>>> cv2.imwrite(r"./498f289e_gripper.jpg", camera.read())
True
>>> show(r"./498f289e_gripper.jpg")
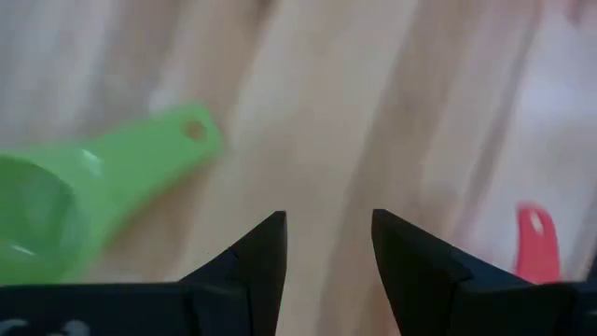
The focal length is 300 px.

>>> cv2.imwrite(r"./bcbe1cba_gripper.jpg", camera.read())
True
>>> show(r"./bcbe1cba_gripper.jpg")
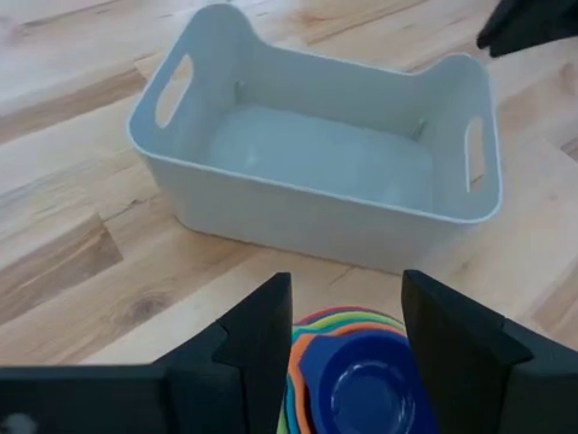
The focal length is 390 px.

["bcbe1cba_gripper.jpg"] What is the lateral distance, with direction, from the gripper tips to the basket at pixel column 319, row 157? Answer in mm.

left by 4

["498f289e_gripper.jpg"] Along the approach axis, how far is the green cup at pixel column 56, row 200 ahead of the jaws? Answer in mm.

47

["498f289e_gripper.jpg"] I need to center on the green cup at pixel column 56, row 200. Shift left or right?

left

